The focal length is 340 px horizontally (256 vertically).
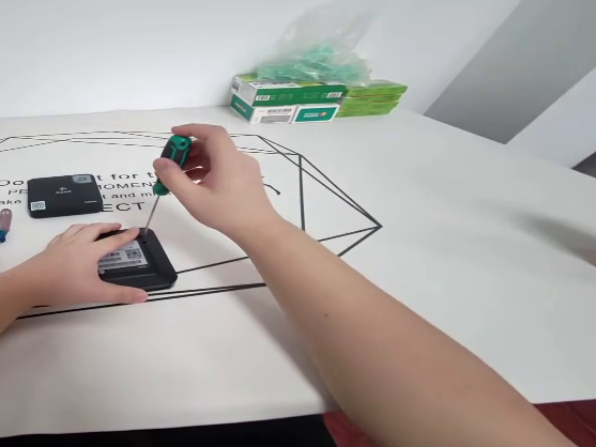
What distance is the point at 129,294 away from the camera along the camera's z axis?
0.315m

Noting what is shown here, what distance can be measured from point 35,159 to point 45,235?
26.2 cm

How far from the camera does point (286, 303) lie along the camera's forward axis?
0.329 m

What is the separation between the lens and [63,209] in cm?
38.9

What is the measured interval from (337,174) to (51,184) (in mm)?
473

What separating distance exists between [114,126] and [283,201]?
0.424 m

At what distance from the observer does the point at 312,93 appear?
825 millimetres

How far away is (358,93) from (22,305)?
869 millimetres

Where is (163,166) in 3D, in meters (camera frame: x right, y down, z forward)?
(-0.103, -0.066, 0.297)

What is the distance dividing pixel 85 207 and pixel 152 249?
13.5 centimetres

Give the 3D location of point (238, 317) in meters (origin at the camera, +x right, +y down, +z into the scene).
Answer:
(-0.051, 0.124, 0.370)

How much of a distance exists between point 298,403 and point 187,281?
0.513ft

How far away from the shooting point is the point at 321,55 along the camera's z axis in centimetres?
83.7

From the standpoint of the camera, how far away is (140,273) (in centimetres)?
34.6

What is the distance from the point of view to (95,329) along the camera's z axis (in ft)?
0.955

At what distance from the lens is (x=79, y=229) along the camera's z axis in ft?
1.101

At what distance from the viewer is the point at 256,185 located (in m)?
0.319

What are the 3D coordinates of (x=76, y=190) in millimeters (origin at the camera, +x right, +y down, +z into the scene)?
(-281, -58, 420)
